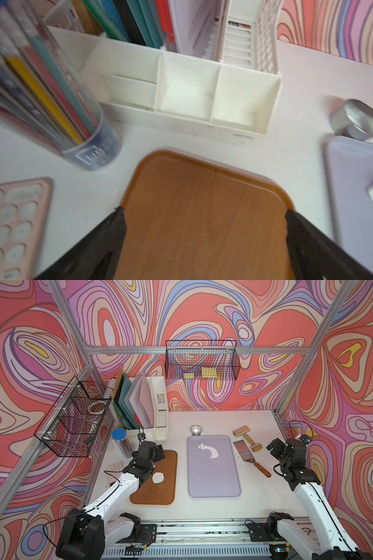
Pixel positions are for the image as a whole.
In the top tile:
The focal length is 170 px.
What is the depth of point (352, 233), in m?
0.232
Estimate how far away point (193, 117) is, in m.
0.253
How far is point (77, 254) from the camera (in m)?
0.065
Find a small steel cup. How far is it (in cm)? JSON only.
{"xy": [358, 120], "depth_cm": 29.0}
